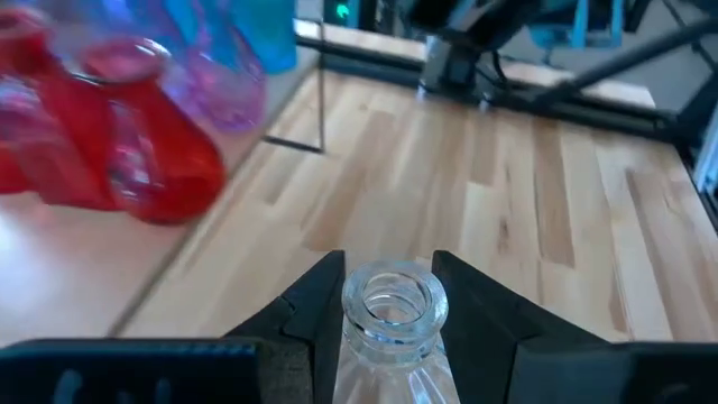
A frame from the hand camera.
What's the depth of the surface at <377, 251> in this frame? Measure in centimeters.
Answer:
40.7 centimeters
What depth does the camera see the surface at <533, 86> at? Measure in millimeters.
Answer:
638 millimeters
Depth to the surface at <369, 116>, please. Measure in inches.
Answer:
22.9 inches
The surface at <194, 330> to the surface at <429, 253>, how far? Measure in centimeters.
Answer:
25.0 centimeters
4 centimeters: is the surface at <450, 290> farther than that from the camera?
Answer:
yes
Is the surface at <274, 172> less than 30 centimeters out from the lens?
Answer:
no
